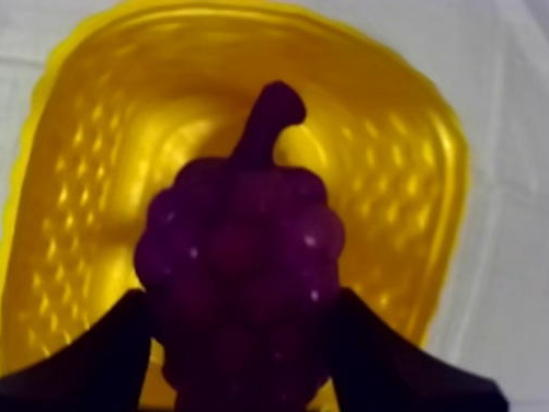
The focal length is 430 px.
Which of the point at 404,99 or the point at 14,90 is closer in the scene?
the point at 404,99

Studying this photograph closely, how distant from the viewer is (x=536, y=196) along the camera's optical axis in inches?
11.36

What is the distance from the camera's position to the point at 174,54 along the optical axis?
18.5 cm

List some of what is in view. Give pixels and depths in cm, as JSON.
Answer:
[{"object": "open yellow basket", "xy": [63, 175], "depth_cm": 17.3}]

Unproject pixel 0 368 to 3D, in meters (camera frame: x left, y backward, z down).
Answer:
(0.114, -0.141, 0.068)

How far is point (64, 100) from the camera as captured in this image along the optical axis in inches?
5.81

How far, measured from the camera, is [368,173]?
0.763ft

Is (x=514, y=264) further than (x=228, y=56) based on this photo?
Yes

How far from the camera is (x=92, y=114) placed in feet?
0.611

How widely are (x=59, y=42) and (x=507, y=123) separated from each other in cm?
31.8

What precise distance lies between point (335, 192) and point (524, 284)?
0.591ft

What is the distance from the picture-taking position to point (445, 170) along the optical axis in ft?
0.589

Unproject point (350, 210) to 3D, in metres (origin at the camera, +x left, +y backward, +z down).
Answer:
(-0.044, -0.246, 0.003)

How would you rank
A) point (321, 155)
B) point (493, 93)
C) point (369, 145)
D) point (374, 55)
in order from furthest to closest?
point (493, 93) → point (321, 155) → point (369, 145) → point (374, 55)

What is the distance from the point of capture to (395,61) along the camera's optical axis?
6.32 inches

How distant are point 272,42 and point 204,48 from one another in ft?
0.105

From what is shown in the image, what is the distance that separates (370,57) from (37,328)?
19.2cm

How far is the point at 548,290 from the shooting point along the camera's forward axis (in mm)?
298
